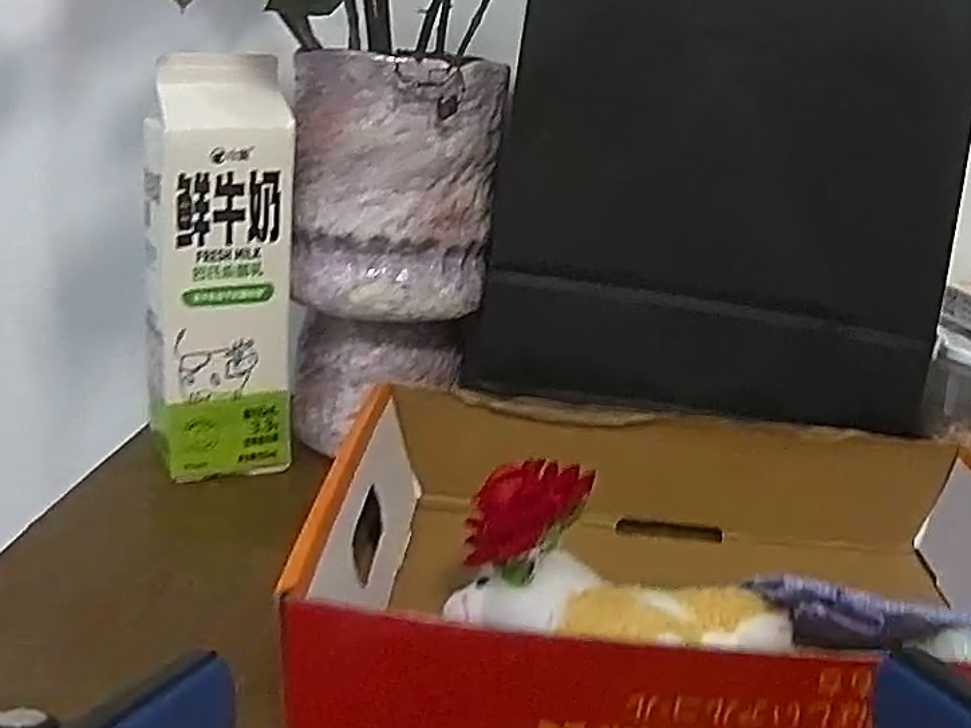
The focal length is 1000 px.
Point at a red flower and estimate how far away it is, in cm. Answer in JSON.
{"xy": [528, 510], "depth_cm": 38.3}
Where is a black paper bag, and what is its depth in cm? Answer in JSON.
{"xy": [727, 175], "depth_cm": 52.3}
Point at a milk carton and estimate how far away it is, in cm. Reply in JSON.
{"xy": [220, 270], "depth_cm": 50.5}
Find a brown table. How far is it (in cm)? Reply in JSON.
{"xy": [52, 605], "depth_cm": 40.3}
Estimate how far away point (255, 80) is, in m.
0.506
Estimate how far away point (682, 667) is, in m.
0.314
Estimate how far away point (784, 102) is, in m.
0.507
